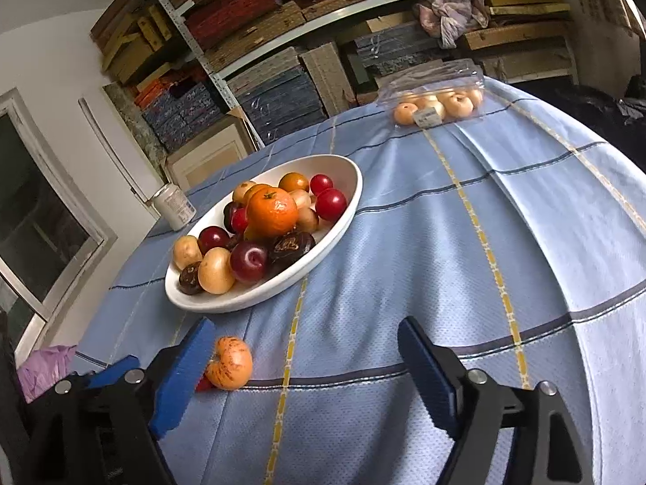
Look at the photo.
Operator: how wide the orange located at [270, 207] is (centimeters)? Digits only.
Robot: 4.5
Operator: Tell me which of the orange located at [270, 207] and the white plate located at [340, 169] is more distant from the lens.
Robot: white plate
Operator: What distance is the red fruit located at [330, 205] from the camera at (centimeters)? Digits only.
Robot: 25.2
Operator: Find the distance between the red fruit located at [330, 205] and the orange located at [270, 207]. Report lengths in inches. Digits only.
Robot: 2.3
